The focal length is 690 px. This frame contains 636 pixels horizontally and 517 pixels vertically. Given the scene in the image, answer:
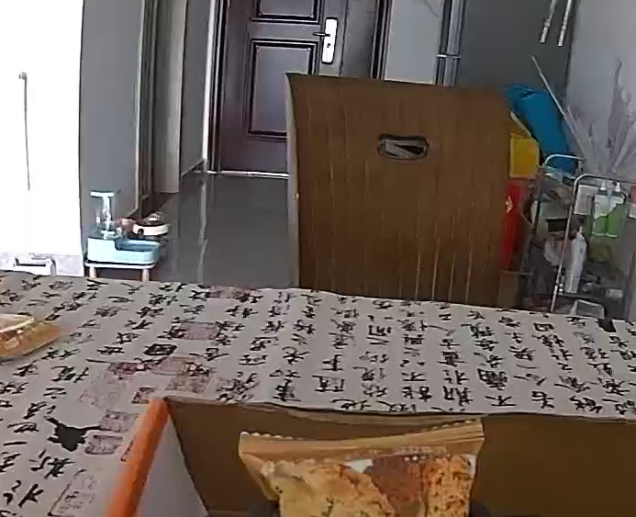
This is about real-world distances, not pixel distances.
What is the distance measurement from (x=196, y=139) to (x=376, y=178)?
3.54 metres

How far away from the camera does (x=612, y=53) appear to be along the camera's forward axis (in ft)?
7.71

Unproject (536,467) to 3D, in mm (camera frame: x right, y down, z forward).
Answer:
(106, 100, 310)

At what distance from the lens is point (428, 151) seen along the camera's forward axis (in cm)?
115.5

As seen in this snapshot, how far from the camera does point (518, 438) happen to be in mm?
304

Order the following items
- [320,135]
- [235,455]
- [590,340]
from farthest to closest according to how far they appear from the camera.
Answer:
[320,135] > [590,340] > [235,455]

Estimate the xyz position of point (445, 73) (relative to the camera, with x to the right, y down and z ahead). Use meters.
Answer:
(0.566, -0.852, 3.026)

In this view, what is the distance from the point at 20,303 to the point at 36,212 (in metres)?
2.33

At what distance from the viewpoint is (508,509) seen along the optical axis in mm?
318

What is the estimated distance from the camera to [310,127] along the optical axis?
3.603 ft

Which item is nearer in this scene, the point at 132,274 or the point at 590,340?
the point at 590,340

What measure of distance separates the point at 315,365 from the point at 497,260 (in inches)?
30.32

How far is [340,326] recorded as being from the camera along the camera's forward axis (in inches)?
22.19

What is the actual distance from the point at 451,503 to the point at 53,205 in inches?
110.84

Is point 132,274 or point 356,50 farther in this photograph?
point 356,50

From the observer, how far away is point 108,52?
284.4 cm

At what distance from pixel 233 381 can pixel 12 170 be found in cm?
254.0

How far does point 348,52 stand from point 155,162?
1.62m

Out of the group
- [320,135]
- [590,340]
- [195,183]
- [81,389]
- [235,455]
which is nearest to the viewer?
[235,455]

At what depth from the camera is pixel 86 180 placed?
2770 millimetres

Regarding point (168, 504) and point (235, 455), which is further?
point (235, 455)

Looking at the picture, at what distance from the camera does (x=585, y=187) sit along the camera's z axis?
191.4 cm

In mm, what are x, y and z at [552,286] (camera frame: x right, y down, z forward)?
(737, 77, 2077)
